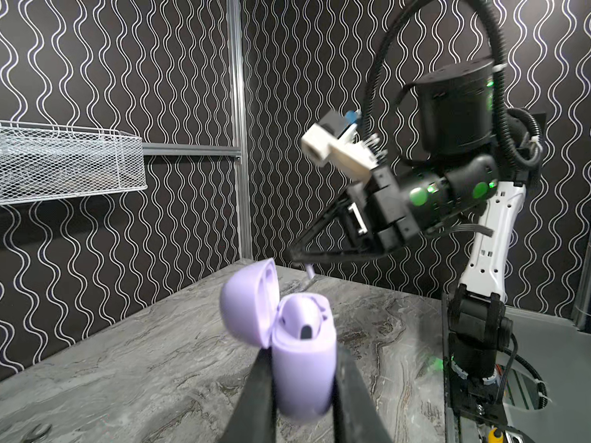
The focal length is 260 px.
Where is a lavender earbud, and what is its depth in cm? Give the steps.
Position in the image: (299, 314)
Edge pixels: (279, 316), (322, 318)
Apparent span = sqrt((322 - 279)^2 + (318 - 316)^2) = 43 px
Real span: about 1.4 cm
Depth = focal length * real span / apparent span = 260 * 1.4 / 43 = 8.5 cm
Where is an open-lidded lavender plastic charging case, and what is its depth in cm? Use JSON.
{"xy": [305, 382], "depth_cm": 7.2}
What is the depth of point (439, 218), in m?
0.235
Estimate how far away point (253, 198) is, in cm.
102.7
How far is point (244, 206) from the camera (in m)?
1.033
